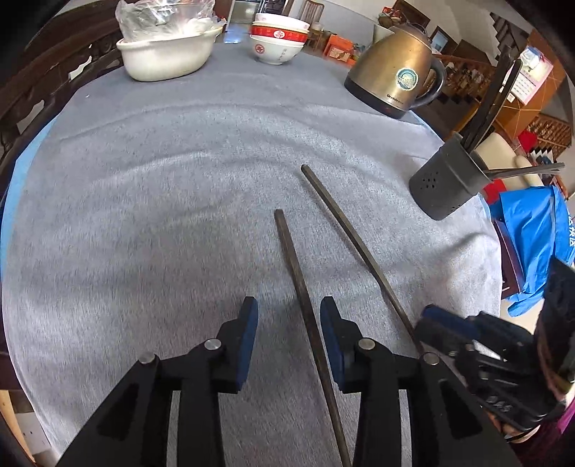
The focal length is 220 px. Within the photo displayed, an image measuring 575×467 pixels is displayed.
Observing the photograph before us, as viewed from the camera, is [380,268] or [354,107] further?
[354,107]

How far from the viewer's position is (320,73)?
1.266 ft

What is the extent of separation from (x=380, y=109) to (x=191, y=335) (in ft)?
1.568

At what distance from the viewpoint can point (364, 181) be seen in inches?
8.96

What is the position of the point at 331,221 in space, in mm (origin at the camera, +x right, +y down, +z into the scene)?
(38, -22, 188)

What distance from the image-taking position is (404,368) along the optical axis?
0.217 feet

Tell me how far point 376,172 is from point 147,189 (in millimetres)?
246

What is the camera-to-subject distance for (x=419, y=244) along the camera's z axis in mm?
213

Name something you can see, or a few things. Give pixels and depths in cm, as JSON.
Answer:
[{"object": "dark grey perforated holder", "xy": [444, 186], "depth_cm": 20.4}, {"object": "brass kettle", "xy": [395, 75], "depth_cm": 28.4}]

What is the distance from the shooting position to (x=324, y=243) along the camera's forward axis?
17.6 centimetres

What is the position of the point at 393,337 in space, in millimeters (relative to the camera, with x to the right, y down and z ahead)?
(88, 74, 156)

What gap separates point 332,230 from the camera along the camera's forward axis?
18.4 cm

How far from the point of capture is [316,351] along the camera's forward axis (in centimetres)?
13.3

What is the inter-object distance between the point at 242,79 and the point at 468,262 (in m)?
0.433

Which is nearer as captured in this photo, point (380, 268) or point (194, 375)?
point (194, 375)

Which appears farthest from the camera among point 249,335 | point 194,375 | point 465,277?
point 465,277

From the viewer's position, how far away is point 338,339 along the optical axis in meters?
0.082

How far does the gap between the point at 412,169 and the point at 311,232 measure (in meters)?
0.233
